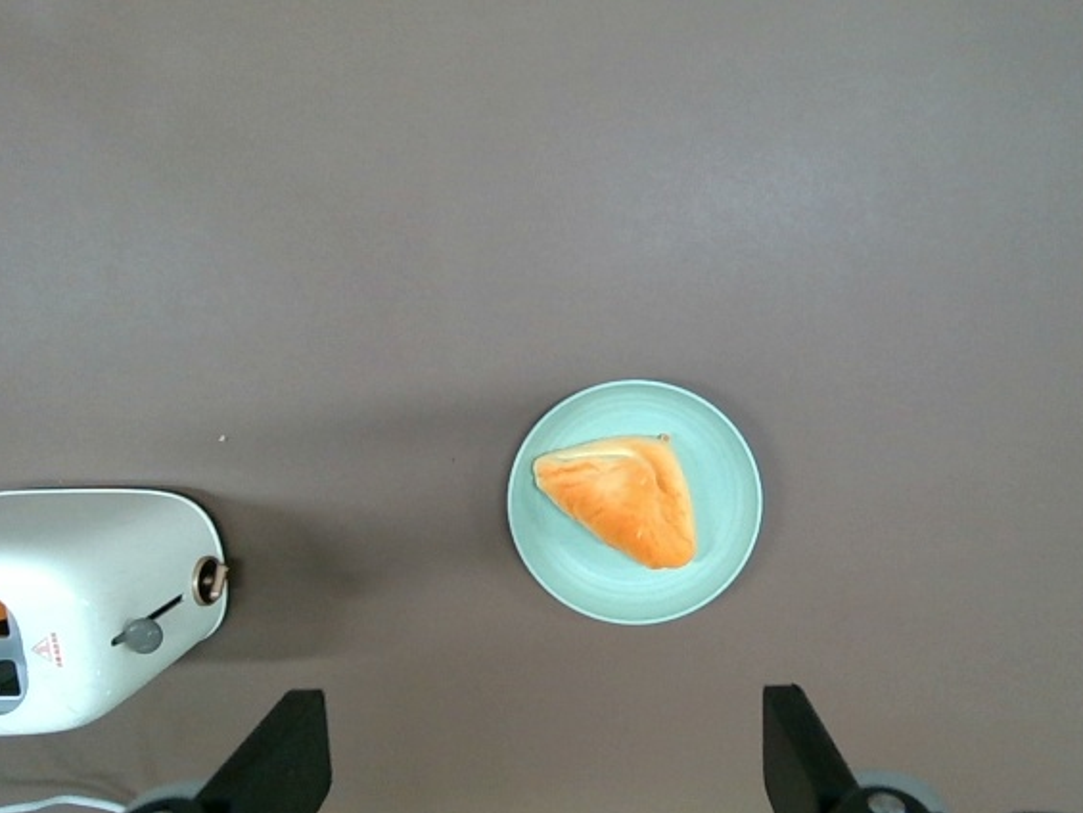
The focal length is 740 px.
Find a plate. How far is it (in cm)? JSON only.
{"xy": [579, 570], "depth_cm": 60.5}
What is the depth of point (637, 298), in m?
0.58
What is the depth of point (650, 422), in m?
0.59
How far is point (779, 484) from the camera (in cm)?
60.2
